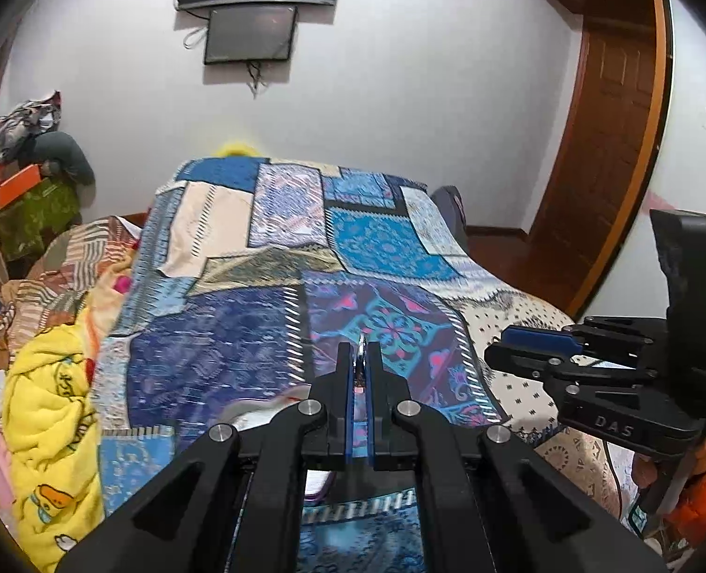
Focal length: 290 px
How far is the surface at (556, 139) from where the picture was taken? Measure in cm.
Depth: 150.5 cm.
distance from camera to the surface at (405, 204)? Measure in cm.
Roughly 75.1 cm from the viewpoint.
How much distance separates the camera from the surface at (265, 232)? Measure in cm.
57.3 cm.
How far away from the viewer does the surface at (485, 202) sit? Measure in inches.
70.6 in.
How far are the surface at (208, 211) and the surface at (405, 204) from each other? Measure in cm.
Just about 50.0 cm.
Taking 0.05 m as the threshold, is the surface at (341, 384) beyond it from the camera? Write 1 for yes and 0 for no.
1
